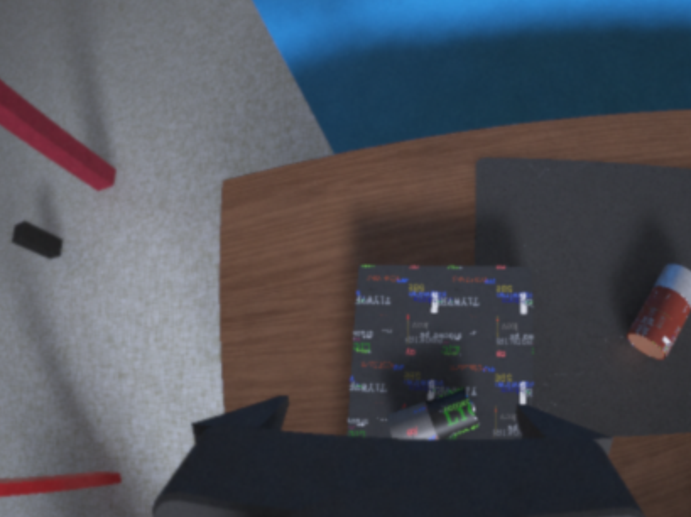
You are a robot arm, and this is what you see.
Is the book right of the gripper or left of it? right
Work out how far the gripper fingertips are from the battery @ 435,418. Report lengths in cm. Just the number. 8.1
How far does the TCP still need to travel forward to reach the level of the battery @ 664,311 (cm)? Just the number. 9.8
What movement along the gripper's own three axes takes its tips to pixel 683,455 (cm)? right by 20.7 / down by 9.9 / forward by 7.3
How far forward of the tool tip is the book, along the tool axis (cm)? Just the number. 11.0
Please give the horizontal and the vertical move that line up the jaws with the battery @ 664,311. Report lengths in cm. right by 17.7 / up by 0.7
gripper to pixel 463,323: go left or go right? right
